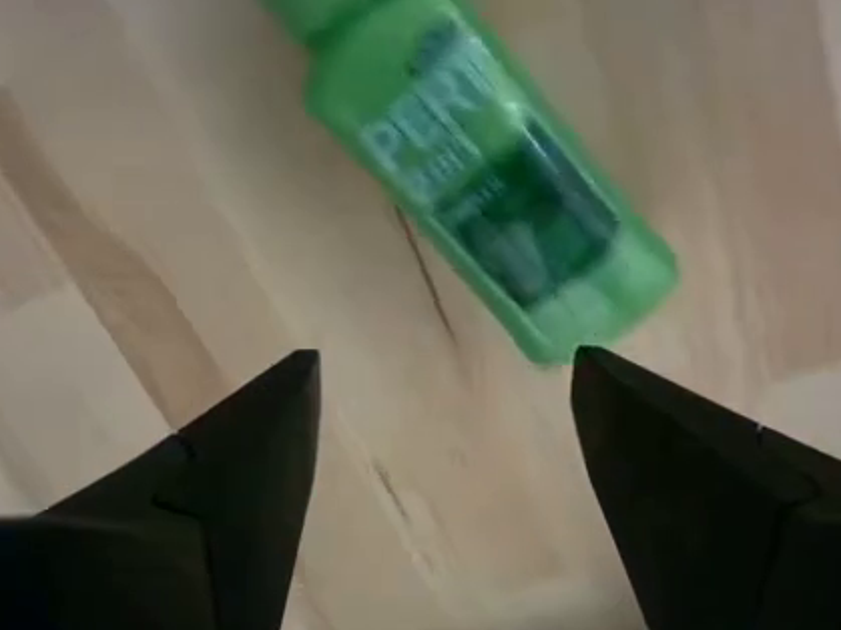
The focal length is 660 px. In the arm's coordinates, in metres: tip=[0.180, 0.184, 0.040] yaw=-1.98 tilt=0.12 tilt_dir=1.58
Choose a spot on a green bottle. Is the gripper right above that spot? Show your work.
Green bottle: pixel (474, 155)
Where the gripper would land: (467, 266)
Gap right in the picture ≈ 0.000 m
Gap up in the picture ≈ 0.033 m
Picture right, in the arm's axes = (cos(yaw), sin(yaw)) = (cos(-1.98), sin(-1.98)) = (-0.398, -0.917)
Picture up, in the arm's axes = (-sin(yaw), cos(yaw)) = (0.917, -0.398)
Move = gap right * picture right + gap up * picture up = 0.000 * (-0.398, -0.917) + 0.033 * (0.917, -0.398) = (0.030, -0.013) m
Target = tip + move = (0.180, 0.184) + (0.030, -0.013) = (0.210, 0.171) m
Length of the move = sqrt(0.030^2 + (-0.013)^2) = 0.033 m
Lined up (within 0.02 m)? 0.033 >= 0.02, so no
